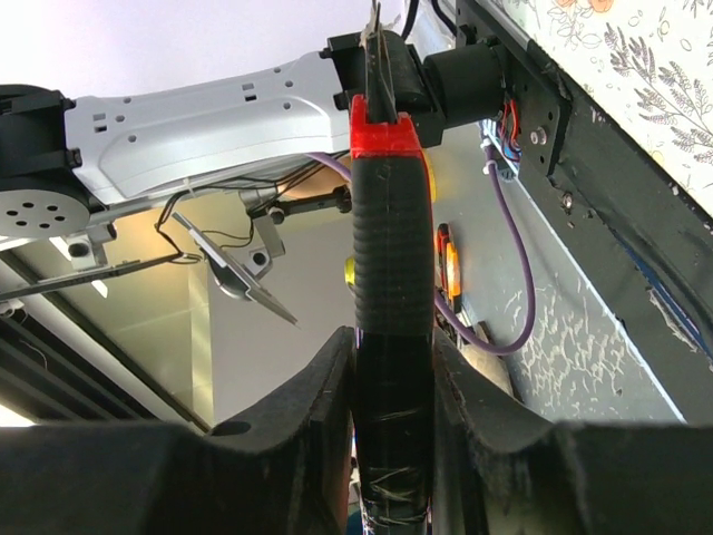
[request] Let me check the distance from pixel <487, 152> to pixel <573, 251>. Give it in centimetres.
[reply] Around 17 cm.
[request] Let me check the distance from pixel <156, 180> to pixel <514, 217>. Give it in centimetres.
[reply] Around 33 cm.
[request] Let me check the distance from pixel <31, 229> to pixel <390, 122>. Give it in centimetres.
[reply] Around 36 cm.
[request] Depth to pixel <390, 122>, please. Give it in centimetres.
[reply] Estimated at 11 cm.
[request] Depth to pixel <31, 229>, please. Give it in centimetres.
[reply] It's 37 cm away.
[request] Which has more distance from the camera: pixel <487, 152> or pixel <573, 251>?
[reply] pixel <487, 152>
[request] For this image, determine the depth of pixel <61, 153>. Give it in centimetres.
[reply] I'd say 34 cm.
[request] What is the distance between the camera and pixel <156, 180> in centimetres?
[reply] It's 37 cm away.
